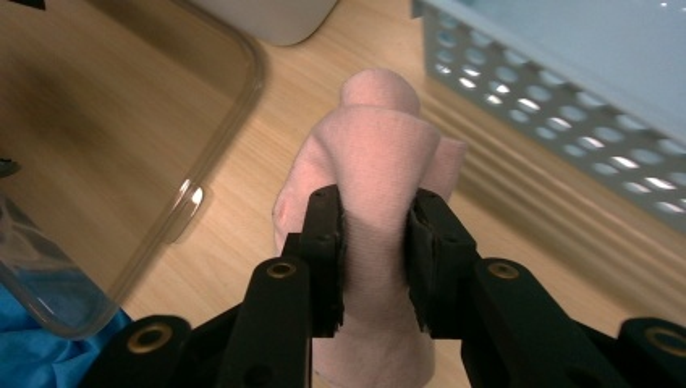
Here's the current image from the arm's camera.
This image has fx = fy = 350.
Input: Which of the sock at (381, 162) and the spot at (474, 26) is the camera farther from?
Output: spot at (474, 26)
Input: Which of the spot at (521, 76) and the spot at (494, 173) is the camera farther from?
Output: spot at (494, 173)
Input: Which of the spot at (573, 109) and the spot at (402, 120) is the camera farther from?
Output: spot at (573, 109)
